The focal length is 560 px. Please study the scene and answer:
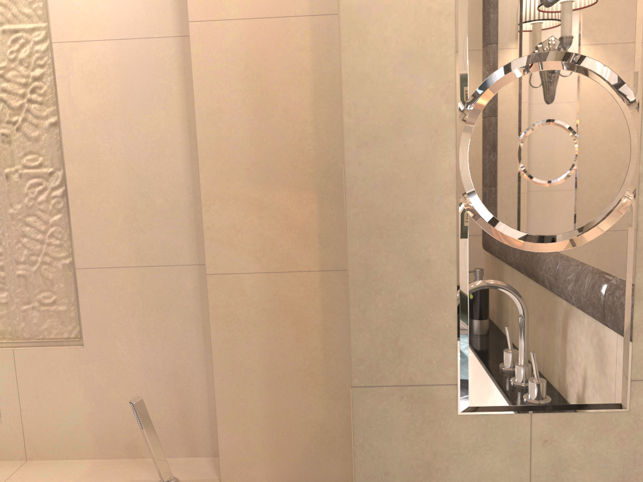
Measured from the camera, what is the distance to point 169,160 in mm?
1581

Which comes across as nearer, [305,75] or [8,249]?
[305,75]

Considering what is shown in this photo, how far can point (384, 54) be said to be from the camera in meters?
0.64

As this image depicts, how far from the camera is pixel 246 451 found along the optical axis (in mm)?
1538

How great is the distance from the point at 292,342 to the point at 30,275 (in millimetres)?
835

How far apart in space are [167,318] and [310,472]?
23.7 inches

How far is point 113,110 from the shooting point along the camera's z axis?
1.57 metres

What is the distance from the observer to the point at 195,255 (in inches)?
63.7

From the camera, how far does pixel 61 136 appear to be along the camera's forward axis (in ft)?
5.19

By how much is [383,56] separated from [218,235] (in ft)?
2.96

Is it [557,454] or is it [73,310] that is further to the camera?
[73,310]

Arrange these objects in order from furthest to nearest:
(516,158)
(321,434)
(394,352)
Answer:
1. (321,434)
2. (394,352)
3. (516,158)

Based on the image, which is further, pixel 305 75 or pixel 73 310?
pixel 73 310

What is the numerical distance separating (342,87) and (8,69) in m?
1.35

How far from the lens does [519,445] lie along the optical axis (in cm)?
71

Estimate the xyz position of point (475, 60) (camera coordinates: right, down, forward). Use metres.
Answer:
(0.18, -0.21, 0.64)

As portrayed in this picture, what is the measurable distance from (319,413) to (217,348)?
33 cm

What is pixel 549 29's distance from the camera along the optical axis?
0.63 m

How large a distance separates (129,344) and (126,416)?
0.23 m

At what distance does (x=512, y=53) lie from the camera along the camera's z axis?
0.63 m

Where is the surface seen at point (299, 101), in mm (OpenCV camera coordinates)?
(-56, -351, 1398)

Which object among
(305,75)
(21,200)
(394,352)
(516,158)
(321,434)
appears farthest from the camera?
(21,200)

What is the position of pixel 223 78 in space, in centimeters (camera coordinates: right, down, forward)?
(-25, -41, 140)
